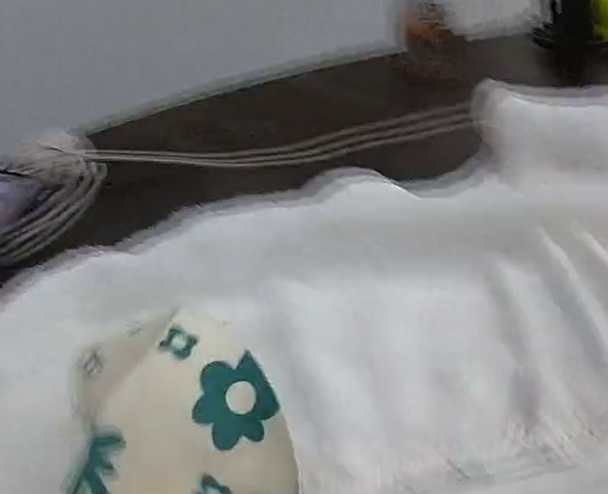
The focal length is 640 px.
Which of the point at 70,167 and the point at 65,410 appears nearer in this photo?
the point at 65,410

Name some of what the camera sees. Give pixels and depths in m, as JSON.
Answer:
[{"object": "white towel", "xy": [477, 327], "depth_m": 0.308}]

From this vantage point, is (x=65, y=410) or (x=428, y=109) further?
(x=428, y=109)

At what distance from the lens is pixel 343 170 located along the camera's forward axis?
491 millimetres

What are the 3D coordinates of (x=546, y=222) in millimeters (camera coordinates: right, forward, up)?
(137, 348, 17)

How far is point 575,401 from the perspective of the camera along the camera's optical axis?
26.0 cm

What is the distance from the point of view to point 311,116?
0.598 m

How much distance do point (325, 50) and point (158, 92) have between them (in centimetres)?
59.3

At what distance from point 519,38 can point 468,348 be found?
0.655 m

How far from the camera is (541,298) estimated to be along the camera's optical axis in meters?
0.325

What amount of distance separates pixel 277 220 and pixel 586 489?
0.218m

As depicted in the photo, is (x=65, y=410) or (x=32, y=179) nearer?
(x=65, y=410)

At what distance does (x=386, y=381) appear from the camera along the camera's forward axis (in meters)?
0.281

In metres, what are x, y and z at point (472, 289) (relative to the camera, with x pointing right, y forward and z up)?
(0.090, 0.334, -0.021)

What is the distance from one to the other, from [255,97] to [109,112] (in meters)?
1.314

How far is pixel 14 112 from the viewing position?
1683 mm

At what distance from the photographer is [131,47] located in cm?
178.7

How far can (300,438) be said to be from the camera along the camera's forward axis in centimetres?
25.6
